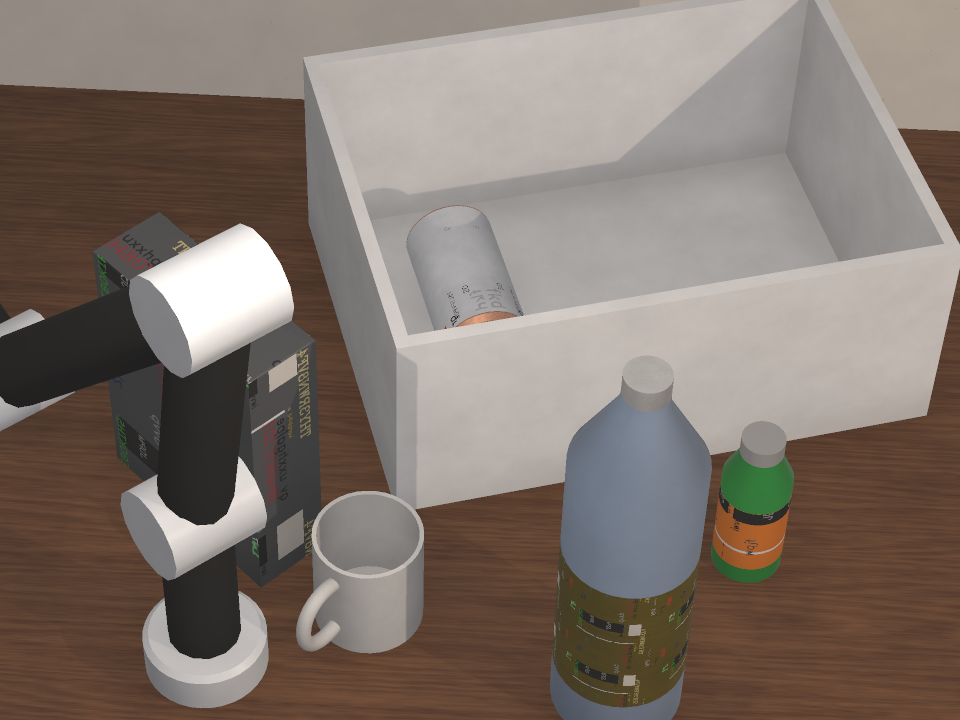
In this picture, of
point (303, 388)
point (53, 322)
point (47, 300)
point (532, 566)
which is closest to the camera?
point (53, 322)

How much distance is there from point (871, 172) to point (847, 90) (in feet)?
0.220

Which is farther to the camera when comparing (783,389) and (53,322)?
(783,389)

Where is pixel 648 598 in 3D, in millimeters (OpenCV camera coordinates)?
(104, 147, 1606)

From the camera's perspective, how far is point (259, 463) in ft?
5.596

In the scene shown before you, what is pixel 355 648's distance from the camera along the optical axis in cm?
176.0

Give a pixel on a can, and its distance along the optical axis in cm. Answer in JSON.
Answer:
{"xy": [461, 268], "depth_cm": 191.6}

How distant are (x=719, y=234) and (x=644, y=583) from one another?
51.1 cm

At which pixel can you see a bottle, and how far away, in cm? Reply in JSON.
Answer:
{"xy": [629, 553], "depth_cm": 157.2}

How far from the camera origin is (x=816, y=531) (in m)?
1.843

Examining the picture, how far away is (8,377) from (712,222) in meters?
0.642

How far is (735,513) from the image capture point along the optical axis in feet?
5.785

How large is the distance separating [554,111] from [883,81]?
0.393m

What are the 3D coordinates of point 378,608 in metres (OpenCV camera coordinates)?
(-0.067, 0.164, 1.727)

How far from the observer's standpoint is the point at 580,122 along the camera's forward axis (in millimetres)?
2023

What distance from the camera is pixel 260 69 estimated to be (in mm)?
2287

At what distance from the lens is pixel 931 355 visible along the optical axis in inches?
73.63

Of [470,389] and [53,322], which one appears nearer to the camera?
[53,322]

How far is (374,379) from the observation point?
1841 mm
